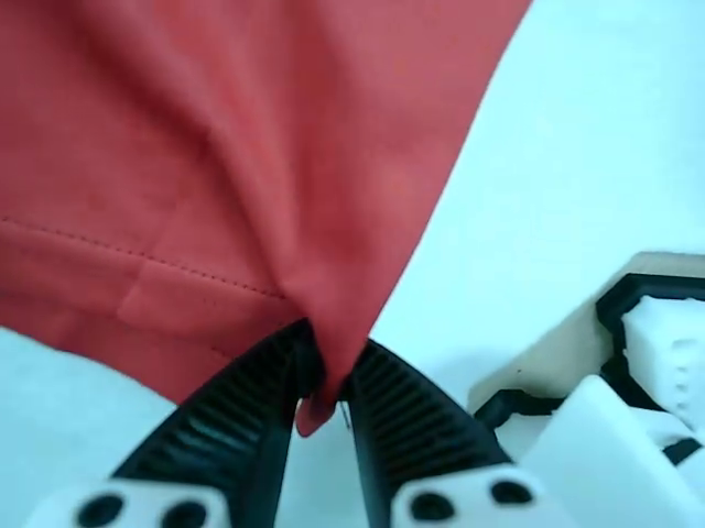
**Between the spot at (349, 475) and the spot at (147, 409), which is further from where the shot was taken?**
That would be the spot at (349, 475).

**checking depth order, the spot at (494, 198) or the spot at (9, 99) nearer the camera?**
That would be the spot at (9, 99).

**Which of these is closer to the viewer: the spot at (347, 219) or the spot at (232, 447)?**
The spot at (232, 447) is closest.

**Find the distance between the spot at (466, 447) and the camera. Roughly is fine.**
About 0.09 m from the camera.

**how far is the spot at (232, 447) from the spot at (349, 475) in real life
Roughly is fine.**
roughly 0.10 m

